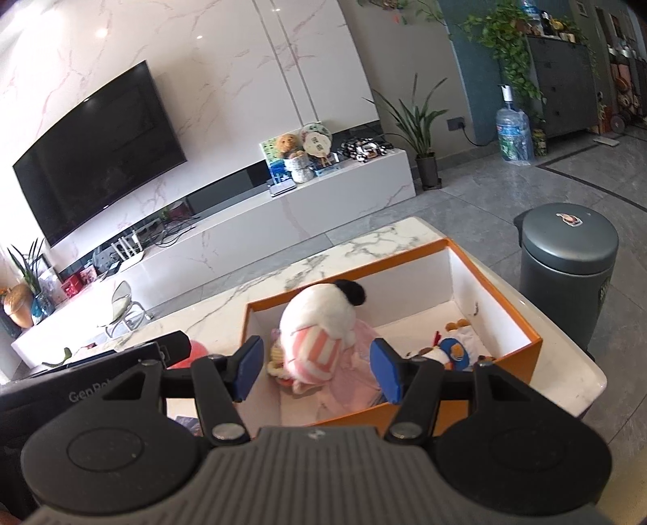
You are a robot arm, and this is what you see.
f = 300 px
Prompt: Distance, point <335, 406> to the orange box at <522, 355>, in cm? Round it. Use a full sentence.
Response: The distance of point <335, 406> from the orange box at <522, 355> is about 18cm.

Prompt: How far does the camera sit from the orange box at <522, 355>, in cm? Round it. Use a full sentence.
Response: The distance between the lens and the orange box at <522, 355> is 21cm.

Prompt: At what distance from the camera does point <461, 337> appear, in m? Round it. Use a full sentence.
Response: The distance between the lens and point <461, 337> is 0.31m.

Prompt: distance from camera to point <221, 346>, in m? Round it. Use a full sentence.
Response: Along the camera's viewing axis, point <221, 346> is 0.53m out.

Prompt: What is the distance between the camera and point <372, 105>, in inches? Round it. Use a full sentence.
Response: Relative to the camera, point <372, 105> sits at a depth of 66in.

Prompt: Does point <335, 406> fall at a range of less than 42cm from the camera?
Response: Yes.

